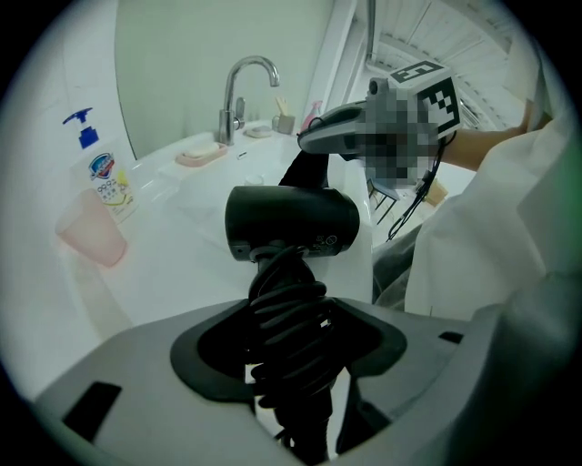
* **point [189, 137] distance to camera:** 11.4 inches
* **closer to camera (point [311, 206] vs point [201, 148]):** point [311, 206]
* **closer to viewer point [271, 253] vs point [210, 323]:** point [210, 323]
